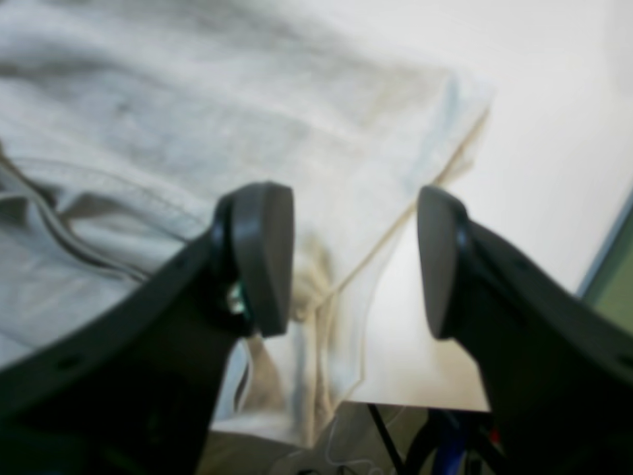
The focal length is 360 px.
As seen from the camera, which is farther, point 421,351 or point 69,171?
point 421,351

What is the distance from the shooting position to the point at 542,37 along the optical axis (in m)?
0.165

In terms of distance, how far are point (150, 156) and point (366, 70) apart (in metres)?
0.094

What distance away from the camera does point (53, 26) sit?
0.413ft

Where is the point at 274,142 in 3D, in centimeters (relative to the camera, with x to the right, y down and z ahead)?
(-1.7, -4.0, 15.5)

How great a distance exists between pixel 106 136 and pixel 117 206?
0.096 feet

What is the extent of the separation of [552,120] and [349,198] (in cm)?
12.0

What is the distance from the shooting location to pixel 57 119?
13.7 cm

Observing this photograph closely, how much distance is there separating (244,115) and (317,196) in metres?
0.046

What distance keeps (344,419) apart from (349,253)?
1.191m

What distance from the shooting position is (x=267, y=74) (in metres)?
0.146

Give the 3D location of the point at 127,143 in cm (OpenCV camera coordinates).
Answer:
(-7.0, -3.5, 14.2)

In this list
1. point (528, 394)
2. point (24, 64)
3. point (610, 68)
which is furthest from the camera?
point (610, 68)

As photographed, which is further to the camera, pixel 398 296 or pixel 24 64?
pixel 398 296

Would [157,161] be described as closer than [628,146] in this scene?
Yes

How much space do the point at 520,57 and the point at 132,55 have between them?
168mm

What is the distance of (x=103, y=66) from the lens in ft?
0.437

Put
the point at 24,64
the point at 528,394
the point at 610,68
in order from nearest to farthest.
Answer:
the point at 528,394
the point at 24,64
the point at 610,68

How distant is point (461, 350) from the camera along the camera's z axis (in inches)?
8.61

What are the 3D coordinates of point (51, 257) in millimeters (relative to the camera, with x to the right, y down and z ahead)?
(-88, 7, 131)

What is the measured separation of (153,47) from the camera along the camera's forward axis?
134 millimetres

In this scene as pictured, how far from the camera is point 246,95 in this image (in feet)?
0.477

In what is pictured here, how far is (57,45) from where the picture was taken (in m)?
0.128
